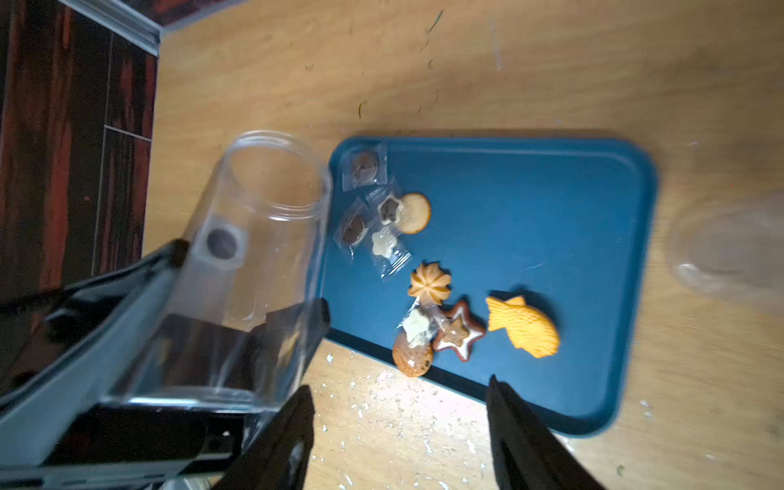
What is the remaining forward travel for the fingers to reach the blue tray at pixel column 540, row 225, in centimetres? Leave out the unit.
15.8
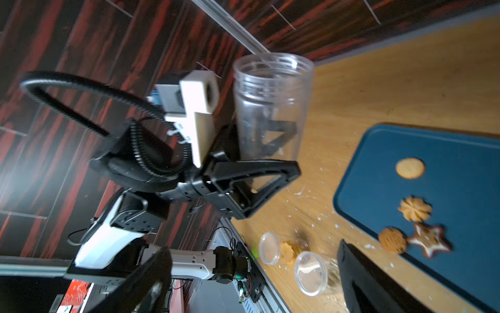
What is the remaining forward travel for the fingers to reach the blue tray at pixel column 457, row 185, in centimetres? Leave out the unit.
17.6
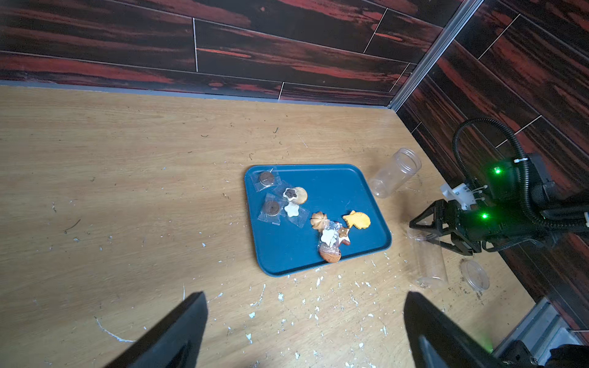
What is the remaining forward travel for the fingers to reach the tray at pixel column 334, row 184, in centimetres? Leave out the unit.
39.3
